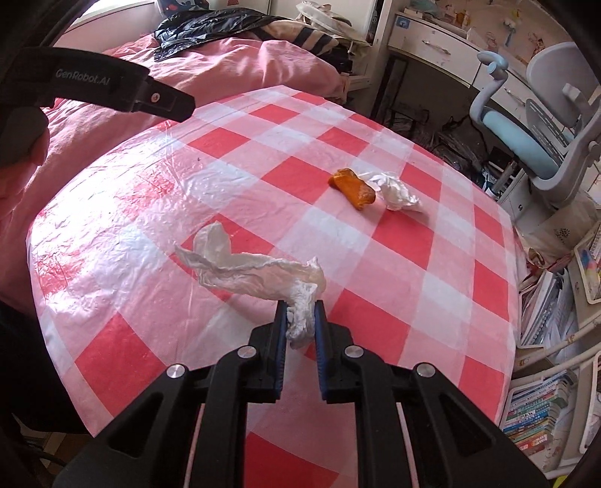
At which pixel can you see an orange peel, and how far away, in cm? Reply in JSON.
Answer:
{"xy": [352, 189], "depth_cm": 19.6}

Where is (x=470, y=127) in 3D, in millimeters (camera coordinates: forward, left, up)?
(980, -1055, 777)

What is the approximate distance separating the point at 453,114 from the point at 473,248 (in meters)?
1.449

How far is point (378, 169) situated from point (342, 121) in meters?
0.125

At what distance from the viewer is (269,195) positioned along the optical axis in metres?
0.197

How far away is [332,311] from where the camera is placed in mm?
146

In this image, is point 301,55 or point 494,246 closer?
point 494,246

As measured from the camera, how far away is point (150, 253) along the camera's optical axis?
146 millimetres

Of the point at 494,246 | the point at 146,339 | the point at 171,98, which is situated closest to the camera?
the point at 171,98

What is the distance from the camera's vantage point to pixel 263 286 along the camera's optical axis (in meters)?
0.127

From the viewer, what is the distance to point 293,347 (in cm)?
12.3

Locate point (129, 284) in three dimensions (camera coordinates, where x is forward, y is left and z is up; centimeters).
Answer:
(12.9, 12.0, -2.3)

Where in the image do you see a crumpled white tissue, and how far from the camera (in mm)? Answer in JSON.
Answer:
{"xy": [255, 271], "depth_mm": 126}

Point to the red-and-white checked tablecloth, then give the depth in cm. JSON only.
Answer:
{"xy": [233, 168], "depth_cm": 21.1}

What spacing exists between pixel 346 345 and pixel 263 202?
0.465 feet

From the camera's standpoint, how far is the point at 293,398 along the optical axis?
0.361ft

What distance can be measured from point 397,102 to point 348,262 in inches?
57.71

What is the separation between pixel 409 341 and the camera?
0.138 m

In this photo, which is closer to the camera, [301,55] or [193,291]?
[193,291]

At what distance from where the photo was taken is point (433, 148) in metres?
1.071
